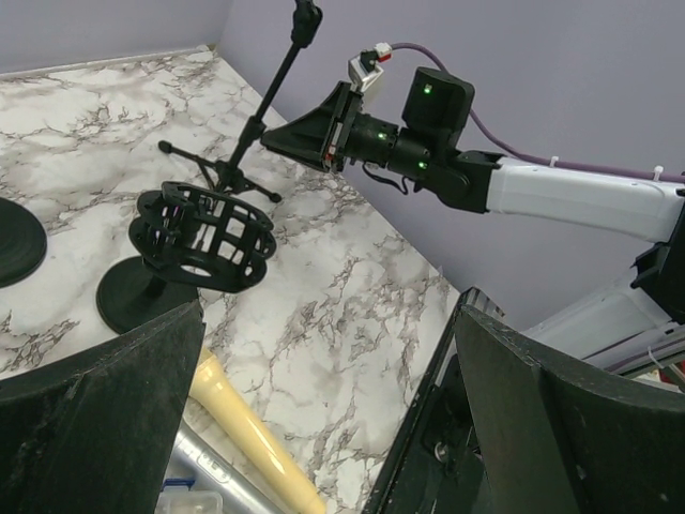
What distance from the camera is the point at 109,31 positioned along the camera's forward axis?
2.096 feet

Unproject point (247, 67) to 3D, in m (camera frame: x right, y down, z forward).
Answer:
(-0.204, -0.405, 0.870)

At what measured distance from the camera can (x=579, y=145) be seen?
0.676 m

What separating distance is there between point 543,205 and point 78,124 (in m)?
0.601

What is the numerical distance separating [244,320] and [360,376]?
0.604 feet

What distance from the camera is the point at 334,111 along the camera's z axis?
49.6cm

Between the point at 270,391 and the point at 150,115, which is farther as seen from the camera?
the point at 150,115

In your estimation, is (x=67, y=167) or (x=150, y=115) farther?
(x=150, y=115)

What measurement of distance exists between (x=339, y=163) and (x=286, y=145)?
2.73 inches

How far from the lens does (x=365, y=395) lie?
58.7 centimetres

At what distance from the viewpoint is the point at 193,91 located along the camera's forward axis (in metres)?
0.737

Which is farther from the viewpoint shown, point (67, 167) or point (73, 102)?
point (73, 102)

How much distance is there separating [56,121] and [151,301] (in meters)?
0.294

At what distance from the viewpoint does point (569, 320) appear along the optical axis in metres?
0.495

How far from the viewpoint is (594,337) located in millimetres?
480

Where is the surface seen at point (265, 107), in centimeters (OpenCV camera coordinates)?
(-9.6, -18.6, 50.3)

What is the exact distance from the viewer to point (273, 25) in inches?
31.69

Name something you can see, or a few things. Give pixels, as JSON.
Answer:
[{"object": "empty cage mount", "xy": [203, 236]}]
